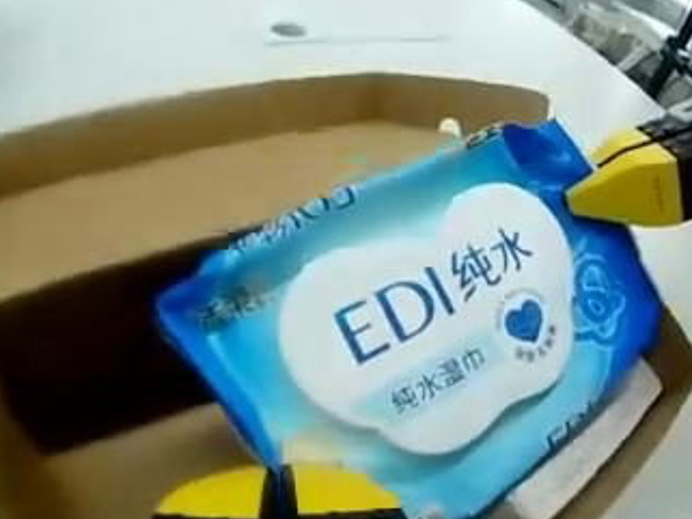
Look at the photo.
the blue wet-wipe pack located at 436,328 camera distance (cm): 14
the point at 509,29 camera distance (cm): 68
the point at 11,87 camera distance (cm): 32
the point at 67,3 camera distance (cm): 44
